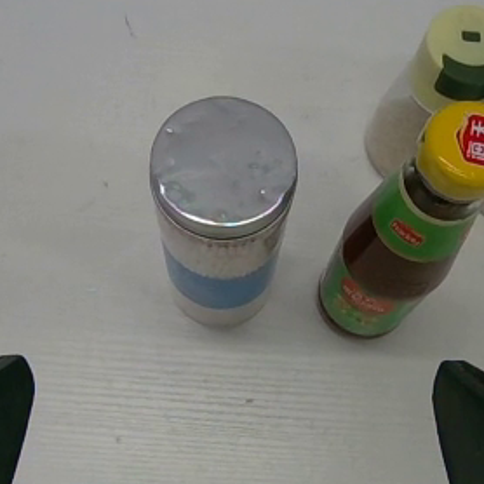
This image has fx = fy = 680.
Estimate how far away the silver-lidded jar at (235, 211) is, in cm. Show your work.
Real span: about 4.9 cm
Endpoints: (159, 211), (288, 211)
Span in pixels = 288 - 159 = 129 px
Depth = focal length * real span / span in pixels = 680 * 4.9 / 129 = 25.8 cm
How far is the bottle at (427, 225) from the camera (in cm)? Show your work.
Real span: about 4.0 cm
Endpoints: (374, 192), (460, 246)
Span in pixels = sqrt((460 - 374)^2 + (246 - 192)^2) = 102 px
Depth = focal length * real span / span in pixels = 680 * 4.0 / 102 = 26.7 cm
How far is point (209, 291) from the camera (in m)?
0.33
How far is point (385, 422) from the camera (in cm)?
38.0
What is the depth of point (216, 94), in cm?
43.6
